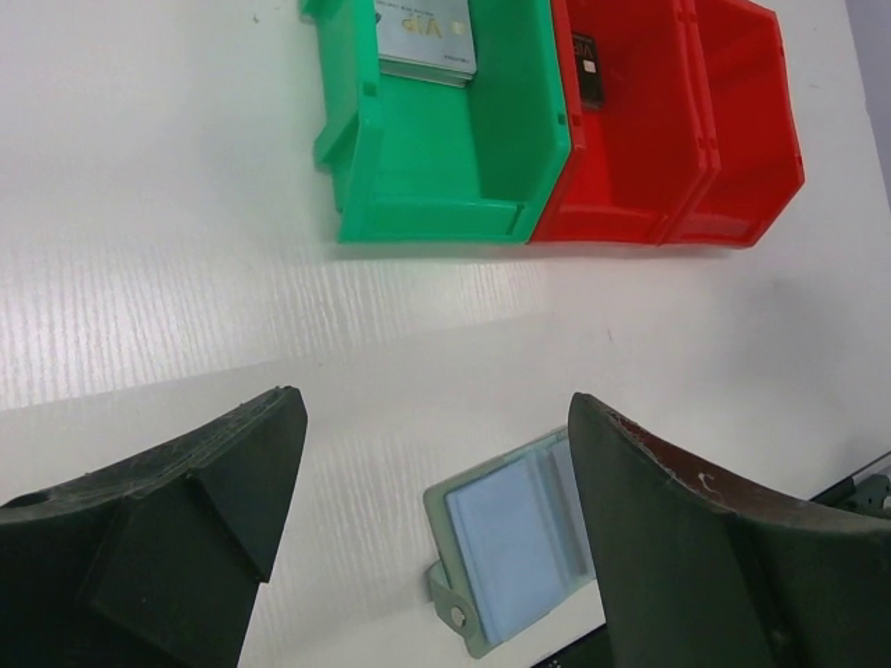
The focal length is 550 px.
How long is a straight line from the fingertips to the silver card @ (425, 35)?
approx. 26.8 cm

How far ahead of the fingertips, along the approach axis, is the green bin @ (432, 216)?
approx. 15.7 cm

Sideways move to line up with the green bin @ (432, 216), please.
0.8 cm left

